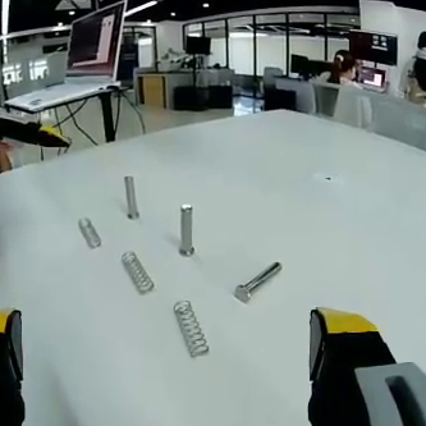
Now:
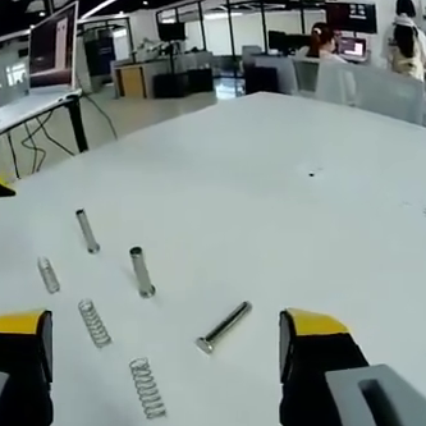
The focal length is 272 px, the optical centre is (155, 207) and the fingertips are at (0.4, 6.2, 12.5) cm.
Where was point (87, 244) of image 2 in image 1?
[128, 210]
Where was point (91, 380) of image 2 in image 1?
[137, 319]
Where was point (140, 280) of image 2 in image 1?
[183, 239]
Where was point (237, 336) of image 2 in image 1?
[269, 290]
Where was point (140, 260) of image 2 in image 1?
[188, 218]
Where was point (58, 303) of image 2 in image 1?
[98, 257]
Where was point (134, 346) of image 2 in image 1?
[176, 293]
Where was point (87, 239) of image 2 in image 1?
[129, 205]
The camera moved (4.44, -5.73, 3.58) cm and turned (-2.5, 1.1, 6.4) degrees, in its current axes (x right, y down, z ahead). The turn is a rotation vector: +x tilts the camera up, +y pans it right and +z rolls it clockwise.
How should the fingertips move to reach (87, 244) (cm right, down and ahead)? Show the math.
In image 1: (128, 210)
Lens distortion: small
Without the rotation = (128, 210) rotated by (2.5, -1.1, -6.4) degrees = (123, 201)
Shift in y = 201 - 244 = -43 px
Pixels from centre = 201 - 207 = -6 px
Depth = (focal length * move down - pixels from centre * move ahead) / shift = (272 * (-5.73) - (-6) * 3.58) / (-43) = (-1558.56 - (-21.48)) / (-43) = -1537.08 / (-43) = 35.7 cm
Right of the camera ~ -9.2 cm
Down from the camera ~ 5.1 cm
Offset = (right, down, depth) - fingertips = (-9.2, 5.1, 35.7) - (0.4, 6.2, 12.5) = (-9.6, -1.1, 23.2) cm
Between the fingers? no
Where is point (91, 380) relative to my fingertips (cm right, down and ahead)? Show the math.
In image 1: (137, 319)
Lens distortion: too large to triangulate
Estimated depth ~ 19.6 cm
Right of the camera ~ -5.5 cm
Down from the camera ~ 15.1 cm
Offset = (right, down, depth) - fingertips = (-5.5, 15.1, 19.6) - (0.4, 6.2, 12.5) = (-5.9, 8.9, 7.1) cm
Between the fingers? no
